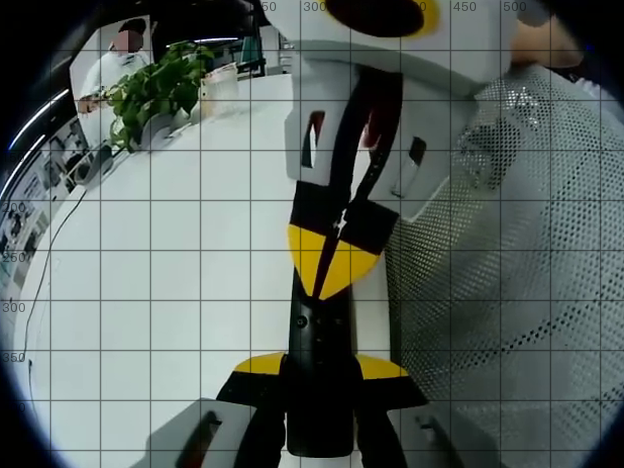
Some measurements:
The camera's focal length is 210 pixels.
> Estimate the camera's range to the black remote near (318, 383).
It's 0.096 m away.
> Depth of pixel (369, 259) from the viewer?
It's roughly 0.104 m from the lens.
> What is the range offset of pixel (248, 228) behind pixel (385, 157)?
I'd say 0.115 m.
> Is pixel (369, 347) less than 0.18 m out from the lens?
Yep.
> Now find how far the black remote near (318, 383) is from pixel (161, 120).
I'd say 0.585 m.
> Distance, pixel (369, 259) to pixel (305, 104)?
Best guess: 0.081 m.
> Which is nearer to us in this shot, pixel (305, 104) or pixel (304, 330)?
Pixel (305, 104), I think.
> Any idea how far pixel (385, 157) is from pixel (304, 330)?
0.109 m or so.
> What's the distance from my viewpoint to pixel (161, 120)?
0.366 m.
